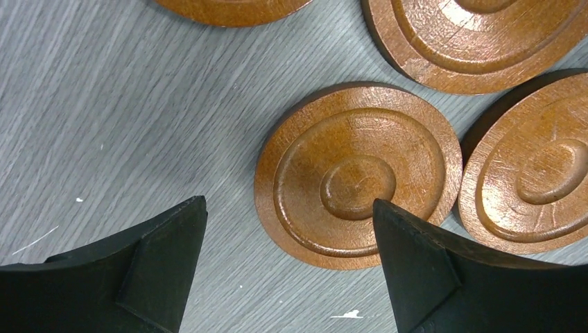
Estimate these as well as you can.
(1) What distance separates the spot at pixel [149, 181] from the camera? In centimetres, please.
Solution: 16.0 cm or so.
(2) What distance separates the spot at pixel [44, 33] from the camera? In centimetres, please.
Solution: 12.7 cm or so.
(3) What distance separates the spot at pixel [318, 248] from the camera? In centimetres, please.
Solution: 17.5 cm or so.
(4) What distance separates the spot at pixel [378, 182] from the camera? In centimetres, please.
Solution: 16.2 cm or so.
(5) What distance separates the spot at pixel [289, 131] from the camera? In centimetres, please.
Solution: 14.4 cm or so.
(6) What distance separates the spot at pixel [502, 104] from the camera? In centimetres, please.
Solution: 14.9 cm or so.
